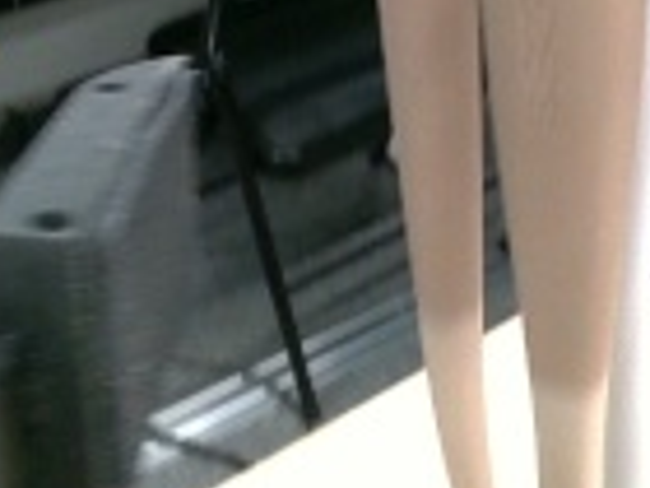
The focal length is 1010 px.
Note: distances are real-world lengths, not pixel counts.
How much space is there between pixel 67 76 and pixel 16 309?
1709 millimetres

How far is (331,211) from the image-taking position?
1817 millimetres

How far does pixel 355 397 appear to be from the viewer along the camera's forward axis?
1481 millimetres

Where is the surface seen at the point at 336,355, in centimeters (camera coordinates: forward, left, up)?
(154.7, -1.9, -16.5)

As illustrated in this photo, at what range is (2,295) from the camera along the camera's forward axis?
3.19 inches

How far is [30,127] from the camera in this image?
6.796 ft

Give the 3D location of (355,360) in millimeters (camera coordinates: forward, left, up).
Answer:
(1533, -46, -170)

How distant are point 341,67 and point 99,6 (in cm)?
56.2

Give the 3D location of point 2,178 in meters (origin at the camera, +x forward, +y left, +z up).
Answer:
(1.974, 0.623, 0.129)

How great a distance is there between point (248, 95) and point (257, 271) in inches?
19.72

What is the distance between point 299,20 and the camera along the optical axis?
142.0 centimetres

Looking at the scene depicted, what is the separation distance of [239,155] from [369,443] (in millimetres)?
710

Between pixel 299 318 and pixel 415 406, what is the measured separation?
1030mm

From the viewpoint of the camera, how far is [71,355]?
3.22 inches

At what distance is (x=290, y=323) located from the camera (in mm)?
1312

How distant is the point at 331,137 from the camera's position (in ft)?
4.08

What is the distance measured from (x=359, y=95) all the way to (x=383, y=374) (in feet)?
1.49

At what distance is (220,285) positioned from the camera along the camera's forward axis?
170.1 centimetres
